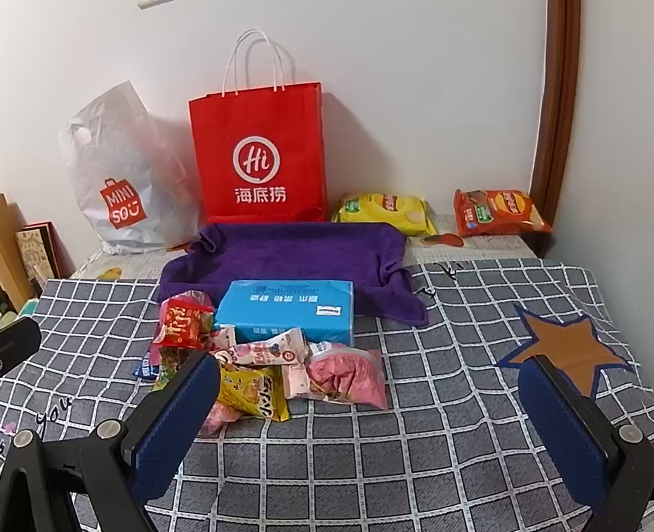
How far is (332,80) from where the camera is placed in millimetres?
595

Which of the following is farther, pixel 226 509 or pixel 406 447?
pixel 406 447

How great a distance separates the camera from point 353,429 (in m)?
0.305

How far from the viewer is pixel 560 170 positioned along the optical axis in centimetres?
60.3

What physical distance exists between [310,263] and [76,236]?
2.366 ft

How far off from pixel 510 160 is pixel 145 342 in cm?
74.9

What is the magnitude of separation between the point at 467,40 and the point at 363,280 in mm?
490

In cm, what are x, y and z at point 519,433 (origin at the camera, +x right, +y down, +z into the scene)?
(17.6, 16.2, 27.2)

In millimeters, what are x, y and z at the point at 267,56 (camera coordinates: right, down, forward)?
(-120, -383, 570)

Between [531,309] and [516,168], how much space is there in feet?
1.254

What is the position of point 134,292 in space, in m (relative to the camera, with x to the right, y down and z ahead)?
(-0.312, 0.044, 0.513)

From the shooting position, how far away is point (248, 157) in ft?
1.899

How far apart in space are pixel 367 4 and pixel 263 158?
0.340 metres

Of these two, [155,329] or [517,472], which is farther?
[155,329]

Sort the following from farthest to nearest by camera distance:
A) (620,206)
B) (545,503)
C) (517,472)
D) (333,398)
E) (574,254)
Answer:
(574,254), (620,206), (333,398), (517,472), (545,503)

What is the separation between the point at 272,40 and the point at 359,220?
378mm

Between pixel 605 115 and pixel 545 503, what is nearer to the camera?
pixel 545 503

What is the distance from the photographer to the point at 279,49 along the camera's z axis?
0.562 metres

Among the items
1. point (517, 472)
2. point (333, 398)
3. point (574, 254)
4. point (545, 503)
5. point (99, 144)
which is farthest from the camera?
point (574, 254)

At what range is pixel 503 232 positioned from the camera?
631 millimetres

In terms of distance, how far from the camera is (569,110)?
0.530m

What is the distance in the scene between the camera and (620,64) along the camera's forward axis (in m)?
0.353

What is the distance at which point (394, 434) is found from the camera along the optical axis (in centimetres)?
29.6
